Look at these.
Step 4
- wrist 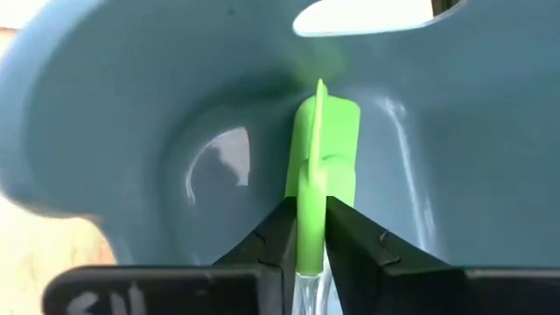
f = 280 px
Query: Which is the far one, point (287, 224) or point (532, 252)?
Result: Point (532, 252)
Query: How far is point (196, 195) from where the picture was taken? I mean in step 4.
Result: 11.4 cm
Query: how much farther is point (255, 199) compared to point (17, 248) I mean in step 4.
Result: 4.2 cm
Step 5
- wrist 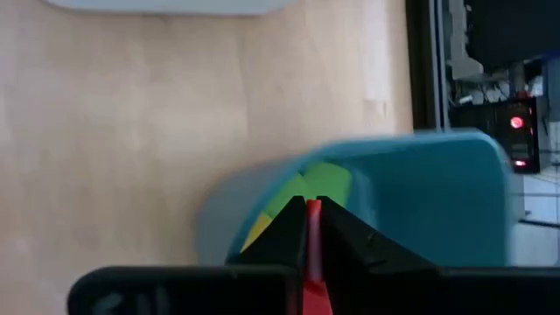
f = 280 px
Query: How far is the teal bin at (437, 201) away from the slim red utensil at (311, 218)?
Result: 10.7 cm
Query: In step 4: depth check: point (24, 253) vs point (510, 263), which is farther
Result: Point (510, 263)
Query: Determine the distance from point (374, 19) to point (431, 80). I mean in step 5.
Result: 6.7 cm
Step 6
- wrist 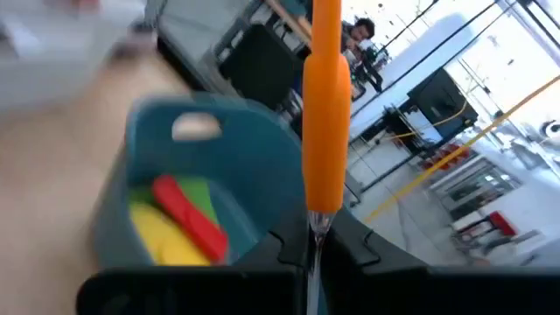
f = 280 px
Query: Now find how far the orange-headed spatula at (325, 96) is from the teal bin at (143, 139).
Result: 11.5 cm
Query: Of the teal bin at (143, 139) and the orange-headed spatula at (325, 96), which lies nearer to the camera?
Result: The orange-headed spatula
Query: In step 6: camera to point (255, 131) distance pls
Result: 22.8 cm
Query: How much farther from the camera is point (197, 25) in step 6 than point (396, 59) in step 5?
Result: 258.3 cm
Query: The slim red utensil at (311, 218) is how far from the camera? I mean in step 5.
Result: 9.1 cm
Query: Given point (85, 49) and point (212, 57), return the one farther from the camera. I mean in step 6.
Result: Point (212, 57)
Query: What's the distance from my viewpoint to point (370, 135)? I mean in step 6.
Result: 306.7 cm
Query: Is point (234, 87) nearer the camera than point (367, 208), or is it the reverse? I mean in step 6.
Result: Point (234, 87)
